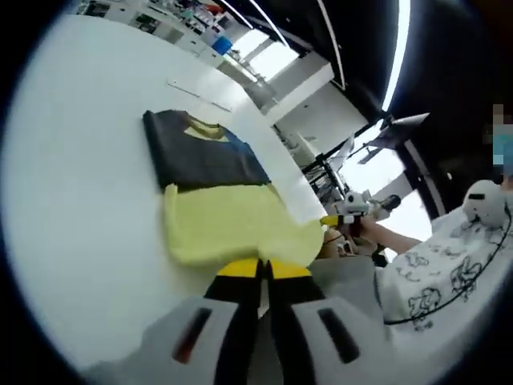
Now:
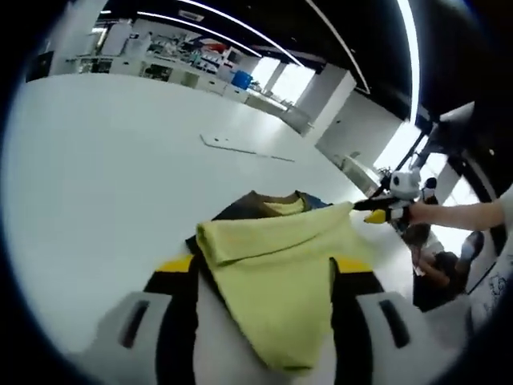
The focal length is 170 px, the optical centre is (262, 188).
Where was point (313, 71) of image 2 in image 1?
[296, 54]
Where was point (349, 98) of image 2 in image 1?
[323, 88]
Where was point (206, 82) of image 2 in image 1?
[188, 40]
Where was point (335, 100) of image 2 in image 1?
[307, 86]
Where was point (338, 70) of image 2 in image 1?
[320, 60]
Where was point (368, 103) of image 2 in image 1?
[340, 98]
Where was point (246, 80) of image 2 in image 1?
[225, 46]
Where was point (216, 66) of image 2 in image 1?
[204, 27]
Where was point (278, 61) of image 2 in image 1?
[267, 36]
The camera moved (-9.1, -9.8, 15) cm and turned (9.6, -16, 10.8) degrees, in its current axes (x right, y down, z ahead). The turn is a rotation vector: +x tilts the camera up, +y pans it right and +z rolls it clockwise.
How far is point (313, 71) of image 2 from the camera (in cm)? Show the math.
Same point in image 1: (296, 54)
Lens distortion: too large to triangulate
Depth ~ 446.0 cm
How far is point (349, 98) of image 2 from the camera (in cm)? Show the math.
Same point in image 1: (323, 88)
Lens distortion: too large to triangulate
Depth ~ 428.0 cm
